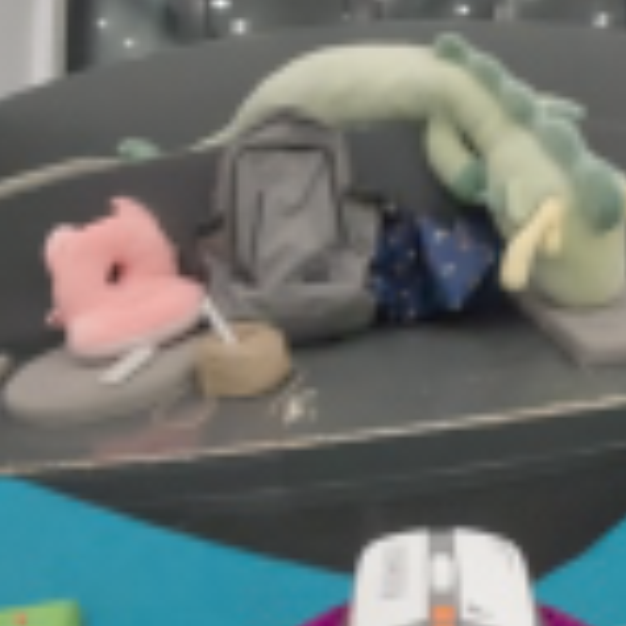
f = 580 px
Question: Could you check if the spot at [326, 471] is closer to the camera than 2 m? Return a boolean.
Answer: true

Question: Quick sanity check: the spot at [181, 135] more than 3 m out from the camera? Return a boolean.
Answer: false

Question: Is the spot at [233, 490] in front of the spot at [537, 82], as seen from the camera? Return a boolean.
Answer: true

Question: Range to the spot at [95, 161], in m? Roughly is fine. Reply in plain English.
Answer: The spot at [95, 161] sits 1.4 m from the camera.

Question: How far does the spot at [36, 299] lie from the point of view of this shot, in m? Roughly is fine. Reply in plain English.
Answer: From where the picture was taken, the spot at [36, 299] is about 1.3 m away.

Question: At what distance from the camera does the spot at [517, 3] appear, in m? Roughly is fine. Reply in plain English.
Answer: The z-distance from the camera to the spot at [517, 3] is 2.3 m.

